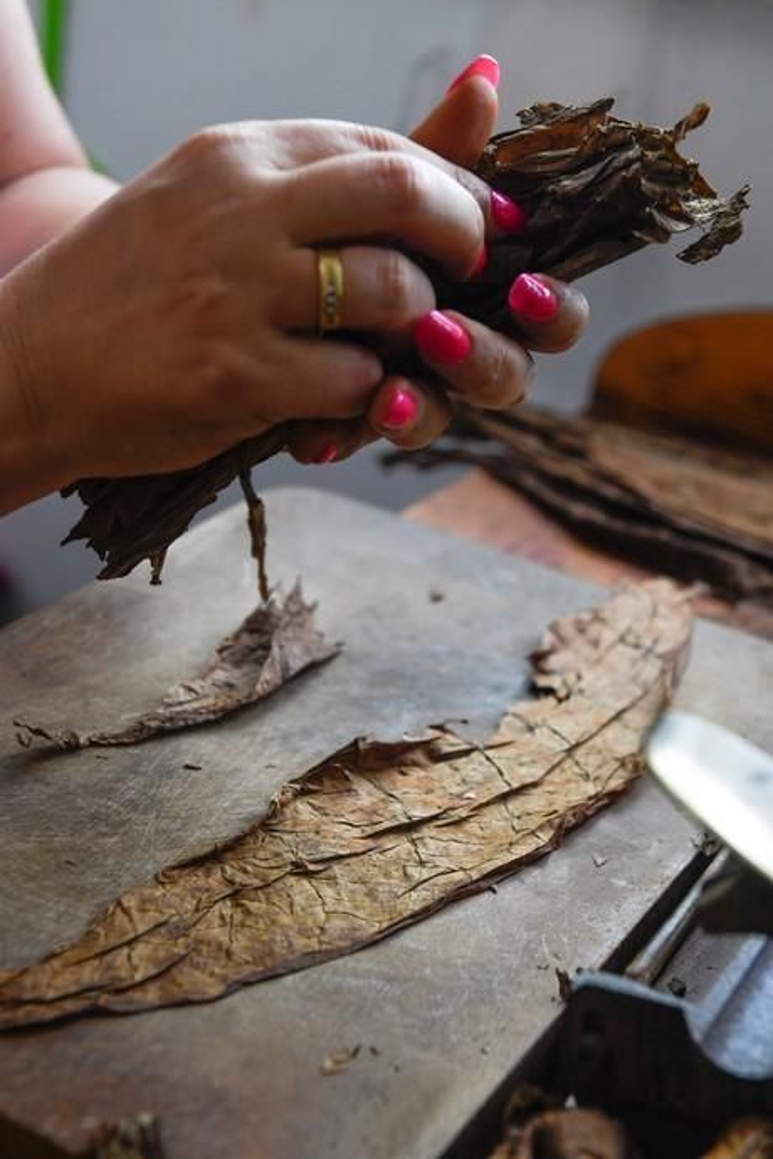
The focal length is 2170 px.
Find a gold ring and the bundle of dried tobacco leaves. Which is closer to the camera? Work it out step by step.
Gold ring: at (330, 289), depth ≈ 53.0 cm
Bundle of dried tobacco leaves: at (562, 239), depth ≈ 58.8 cm
Comparison: 53.0 < 58.8
Answer: gold ring
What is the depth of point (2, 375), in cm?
55.1
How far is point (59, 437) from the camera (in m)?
0.557
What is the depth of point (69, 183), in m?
0.764
